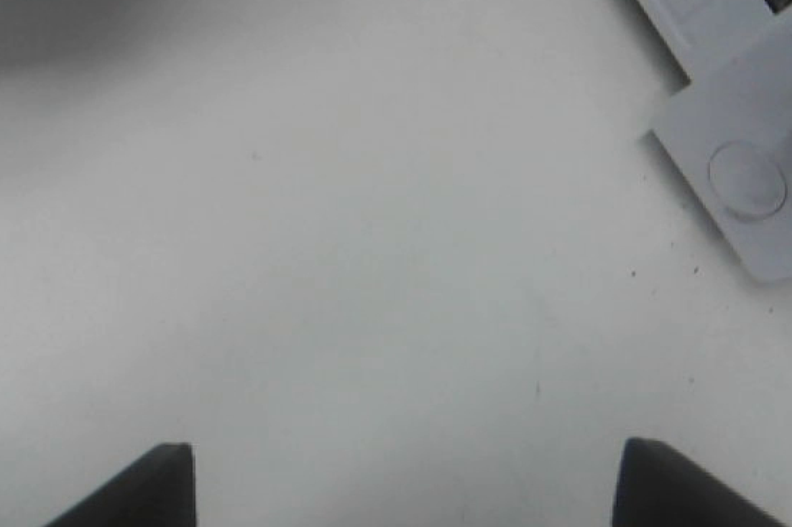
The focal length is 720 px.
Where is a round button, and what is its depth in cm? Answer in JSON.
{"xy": [748, 181], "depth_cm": 30.1}
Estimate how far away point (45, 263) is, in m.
0.270
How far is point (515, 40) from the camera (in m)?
0.344
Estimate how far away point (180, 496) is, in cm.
11.0
